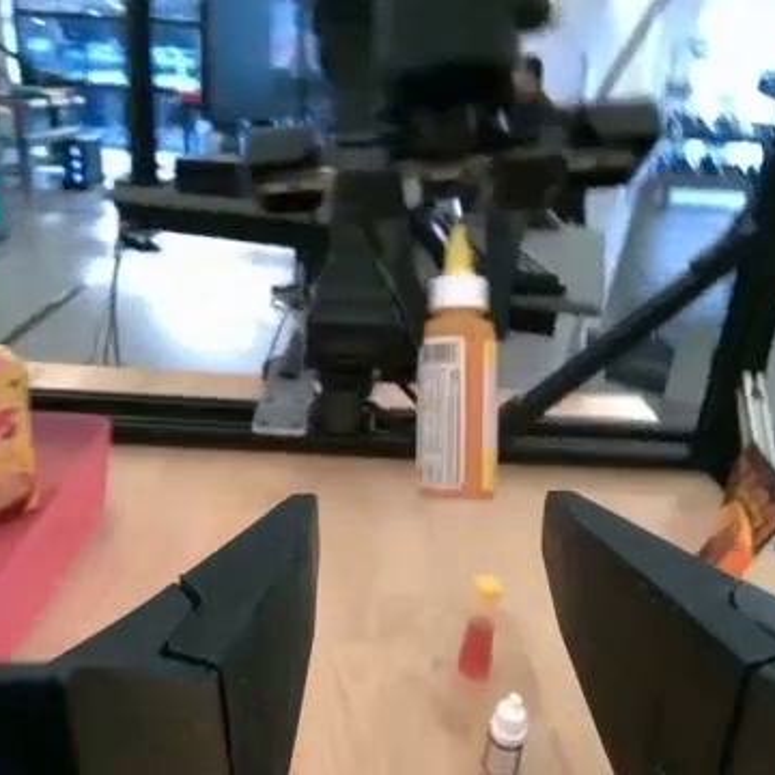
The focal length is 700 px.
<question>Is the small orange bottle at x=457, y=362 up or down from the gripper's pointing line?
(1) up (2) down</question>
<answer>2</answer>
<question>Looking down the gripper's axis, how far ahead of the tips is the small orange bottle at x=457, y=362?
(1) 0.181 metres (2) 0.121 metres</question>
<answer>1</answer>
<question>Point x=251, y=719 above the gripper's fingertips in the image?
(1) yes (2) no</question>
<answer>2</answer>
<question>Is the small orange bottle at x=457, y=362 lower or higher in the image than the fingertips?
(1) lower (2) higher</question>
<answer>2</answer>
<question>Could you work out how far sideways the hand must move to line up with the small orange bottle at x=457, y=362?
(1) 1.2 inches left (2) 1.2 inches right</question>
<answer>2</answer>
